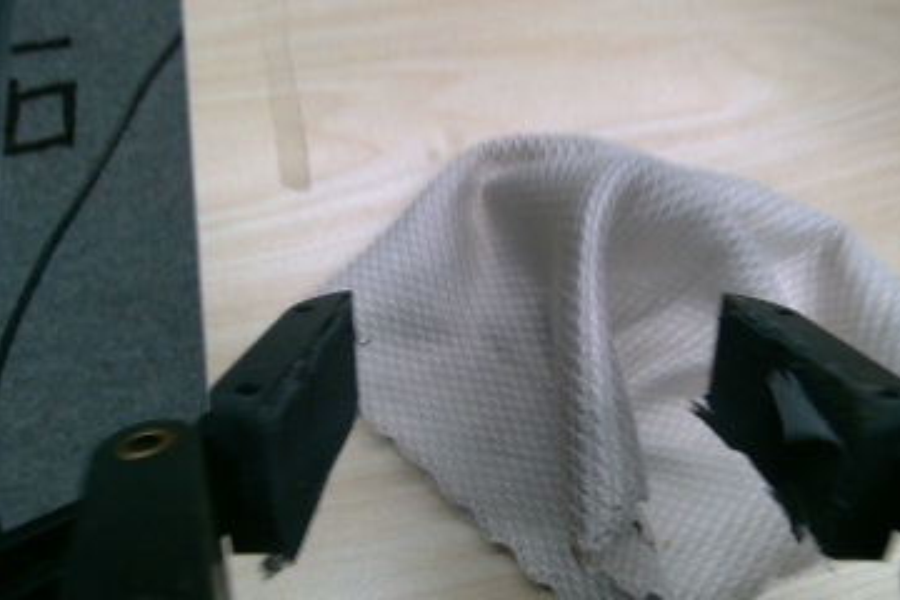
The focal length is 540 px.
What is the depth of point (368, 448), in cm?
15.1
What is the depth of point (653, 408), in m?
0.151
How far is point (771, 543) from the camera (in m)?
0.145
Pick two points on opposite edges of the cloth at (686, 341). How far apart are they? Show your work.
Physical size ≈ 12.3 cm
Endpoints: (493, 541), (811, 212)
Size in the image = sqrt((811 - 493)^2 + (541 - 212)^2) = 458 px
